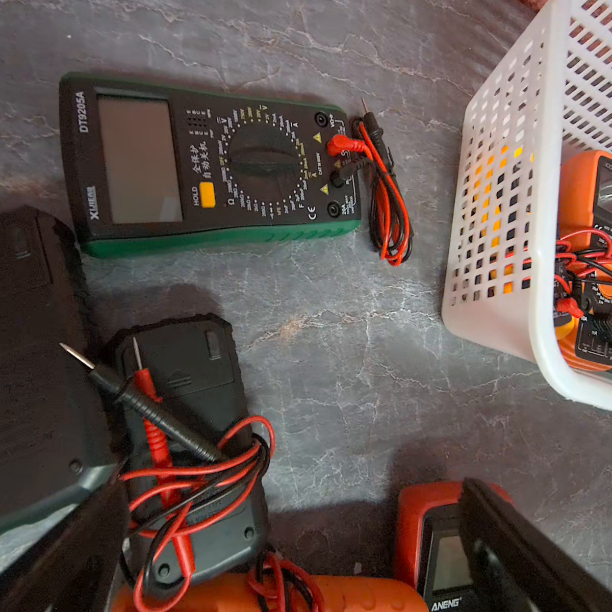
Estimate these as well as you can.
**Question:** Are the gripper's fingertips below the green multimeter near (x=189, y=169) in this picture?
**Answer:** yes

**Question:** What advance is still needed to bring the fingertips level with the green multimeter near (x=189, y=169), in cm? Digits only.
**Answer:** 13.5

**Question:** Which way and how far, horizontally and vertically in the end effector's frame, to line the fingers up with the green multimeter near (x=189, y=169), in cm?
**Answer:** 5.5 to the left, 6.5 up

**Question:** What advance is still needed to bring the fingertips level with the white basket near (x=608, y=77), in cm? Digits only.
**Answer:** 25.6

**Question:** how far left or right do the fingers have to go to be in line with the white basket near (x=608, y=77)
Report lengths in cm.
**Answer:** 25.2 to the right

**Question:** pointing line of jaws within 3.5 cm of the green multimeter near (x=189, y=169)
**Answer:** no

